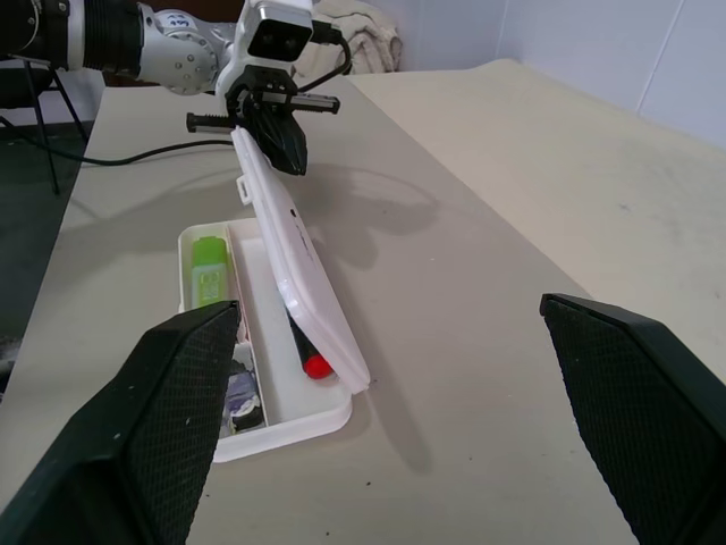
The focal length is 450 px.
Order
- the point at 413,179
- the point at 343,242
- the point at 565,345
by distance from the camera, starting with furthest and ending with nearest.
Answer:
the point at 413,179
the point at 343,242
the point at 565,345

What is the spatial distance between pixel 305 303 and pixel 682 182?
1.644 ft

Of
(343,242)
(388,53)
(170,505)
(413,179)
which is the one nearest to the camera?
(170,505)

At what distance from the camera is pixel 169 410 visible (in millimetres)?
66

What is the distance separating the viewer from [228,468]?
223 mm

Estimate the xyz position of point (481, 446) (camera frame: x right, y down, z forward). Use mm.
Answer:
(66, 93, 236)

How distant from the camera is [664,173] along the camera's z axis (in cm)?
52.4

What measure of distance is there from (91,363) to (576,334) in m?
0.280

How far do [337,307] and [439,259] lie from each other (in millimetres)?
125

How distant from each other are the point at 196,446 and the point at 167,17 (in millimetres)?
383

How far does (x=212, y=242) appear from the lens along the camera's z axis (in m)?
0.338

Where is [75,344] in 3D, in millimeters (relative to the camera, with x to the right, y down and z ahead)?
(-179, 47, 283)

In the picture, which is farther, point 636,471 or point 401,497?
point 401,497

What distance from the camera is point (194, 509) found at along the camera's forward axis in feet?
0.246

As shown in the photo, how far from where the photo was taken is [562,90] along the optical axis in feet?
2.523

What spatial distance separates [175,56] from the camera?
35.9 cm

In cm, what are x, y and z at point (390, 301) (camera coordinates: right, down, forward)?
(2.4, 2.2, 32.4)

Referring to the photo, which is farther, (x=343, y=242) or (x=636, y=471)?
(x=343, y=242)

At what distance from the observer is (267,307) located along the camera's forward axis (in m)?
0.311

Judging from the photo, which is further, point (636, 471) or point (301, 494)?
point (301, 494)

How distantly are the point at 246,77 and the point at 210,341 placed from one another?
304mm

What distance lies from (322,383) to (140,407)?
0.674 ft

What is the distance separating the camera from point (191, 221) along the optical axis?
0.394 m
